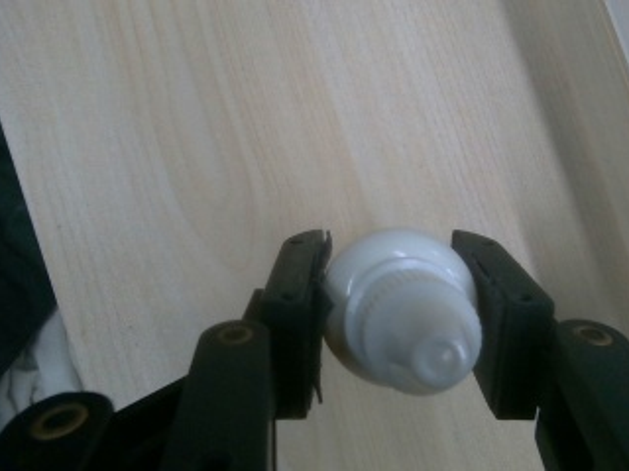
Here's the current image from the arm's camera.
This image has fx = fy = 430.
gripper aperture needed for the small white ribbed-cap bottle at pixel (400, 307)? approximately 2.7cm
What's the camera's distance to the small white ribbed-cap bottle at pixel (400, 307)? approximately 7.4cm
